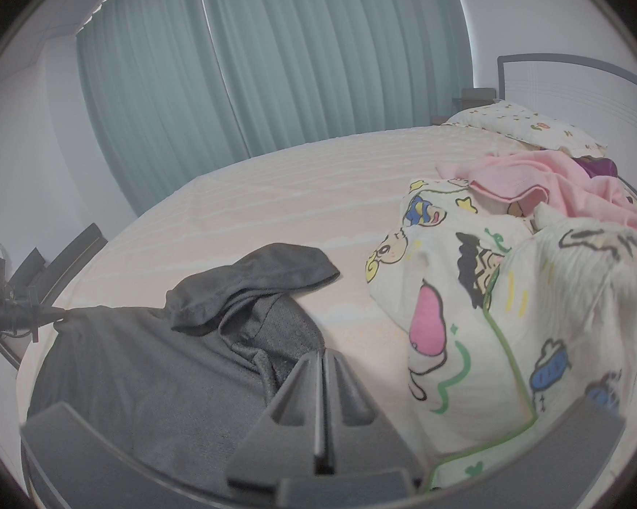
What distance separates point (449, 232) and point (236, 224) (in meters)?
0.26

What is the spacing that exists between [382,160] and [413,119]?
3.754 ft

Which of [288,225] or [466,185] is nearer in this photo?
[466,185]

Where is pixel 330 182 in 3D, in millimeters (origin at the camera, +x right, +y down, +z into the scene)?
(21, -124, 314)

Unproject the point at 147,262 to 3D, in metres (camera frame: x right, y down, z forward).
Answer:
(-0.290, 0.014, 0.250)

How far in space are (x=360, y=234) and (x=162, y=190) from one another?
2.15 meters

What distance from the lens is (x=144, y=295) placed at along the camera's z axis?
181 millimetres

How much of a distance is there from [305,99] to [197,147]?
0.92 meters

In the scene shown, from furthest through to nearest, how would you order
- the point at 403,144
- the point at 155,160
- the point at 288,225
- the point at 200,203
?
the point at 155,160 → the point at 403,144 → the point at 200,203 → the point at 288,225

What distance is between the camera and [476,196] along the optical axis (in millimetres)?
126

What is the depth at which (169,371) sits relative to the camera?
3.85 inches

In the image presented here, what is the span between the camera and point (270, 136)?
1182mm

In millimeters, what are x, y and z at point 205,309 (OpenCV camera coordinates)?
(-81, 40, 120)

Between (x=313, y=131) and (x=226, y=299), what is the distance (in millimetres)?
1349

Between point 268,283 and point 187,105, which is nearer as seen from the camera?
point 268,283

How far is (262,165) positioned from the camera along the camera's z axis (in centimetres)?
64.7

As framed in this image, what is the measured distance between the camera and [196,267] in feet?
0.65

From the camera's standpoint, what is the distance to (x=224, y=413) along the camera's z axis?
7.5cm

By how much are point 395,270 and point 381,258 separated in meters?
0.02

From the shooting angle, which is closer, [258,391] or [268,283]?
[258,391]

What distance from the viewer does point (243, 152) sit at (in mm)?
1254

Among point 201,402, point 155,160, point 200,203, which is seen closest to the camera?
point 201,402

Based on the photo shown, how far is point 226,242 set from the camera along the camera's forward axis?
0.752 feet
